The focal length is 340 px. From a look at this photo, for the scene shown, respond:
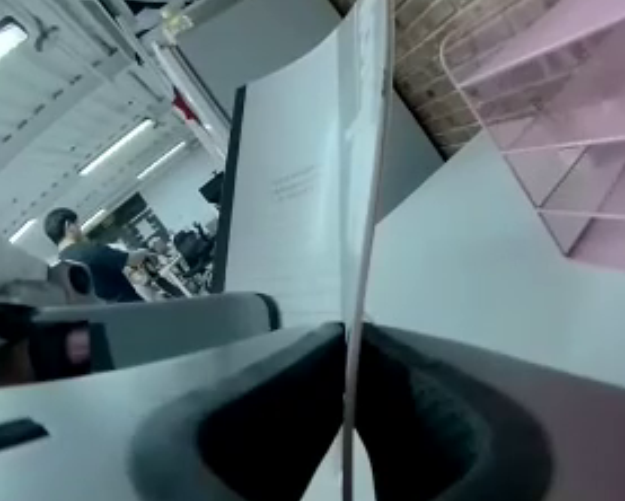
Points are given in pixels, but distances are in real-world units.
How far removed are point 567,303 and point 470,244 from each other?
0.738 feet

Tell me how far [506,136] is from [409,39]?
2.413 ft

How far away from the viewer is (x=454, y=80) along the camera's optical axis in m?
0.269

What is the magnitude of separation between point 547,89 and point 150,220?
14.557 feet

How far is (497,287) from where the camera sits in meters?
0.405

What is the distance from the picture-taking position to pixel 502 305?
0.377m

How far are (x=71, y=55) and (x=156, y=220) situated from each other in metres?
2.162

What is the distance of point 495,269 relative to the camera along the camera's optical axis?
430mm

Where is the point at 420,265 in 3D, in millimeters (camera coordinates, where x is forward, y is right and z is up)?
(586, 187, -30)

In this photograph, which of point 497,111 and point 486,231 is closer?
point 497,111

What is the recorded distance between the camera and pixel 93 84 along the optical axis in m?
2.765

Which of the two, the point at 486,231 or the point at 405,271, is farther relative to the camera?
the point at 405,271

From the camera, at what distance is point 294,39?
34.56 inches

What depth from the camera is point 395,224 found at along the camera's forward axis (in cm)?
80.1

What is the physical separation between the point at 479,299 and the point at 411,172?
2.297 feet

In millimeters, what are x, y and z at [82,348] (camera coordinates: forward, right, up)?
(114, -81, -38)

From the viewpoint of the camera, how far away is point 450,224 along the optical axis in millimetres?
608

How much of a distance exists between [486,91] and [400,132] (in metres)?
0.778

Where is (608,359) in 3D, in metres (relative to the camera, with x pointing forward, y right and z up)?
(0.233, 0.241, -0.108)

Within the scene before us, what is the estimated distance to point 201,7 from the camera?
1.283 meters

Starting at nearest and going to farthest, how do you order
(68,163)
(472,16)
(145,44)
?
(472,16) → (145,44) → (68,163)

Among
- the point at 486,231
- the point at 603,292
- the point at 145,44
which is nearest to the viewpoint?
the point at 603,292
